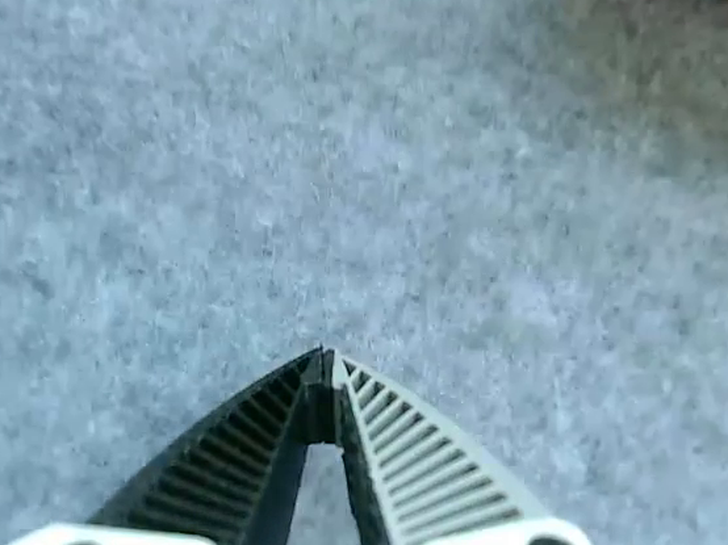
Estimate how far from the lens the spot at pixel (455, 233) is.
Roughly 13.1 cm.
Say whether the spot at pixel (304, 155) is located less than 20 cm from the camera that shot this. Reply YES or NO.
YES
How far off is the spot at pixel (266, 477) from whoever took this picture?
Its depth is about 9.1 cm.
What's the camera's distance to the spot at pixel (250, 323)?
12.7 cm or so.
